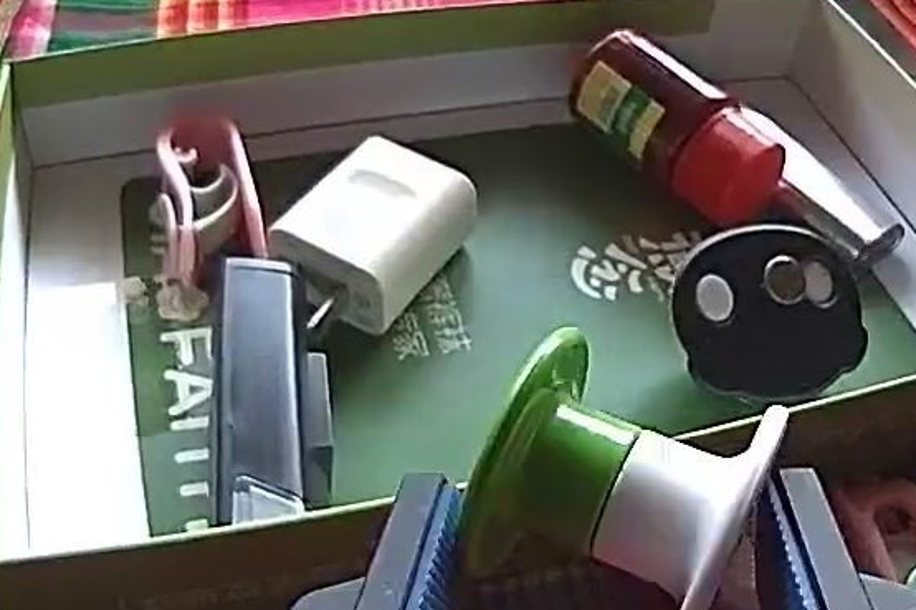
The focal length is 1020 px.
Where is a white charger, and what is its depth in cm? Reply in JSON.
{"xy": [387, 214], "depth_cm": 22.6}
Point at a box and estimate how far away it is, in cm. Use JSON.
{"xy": [38, 318], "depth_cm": 21.0}
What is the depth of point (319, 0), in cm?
32.8
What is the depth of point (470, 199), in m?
0.238
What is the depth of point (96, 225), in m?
0.235
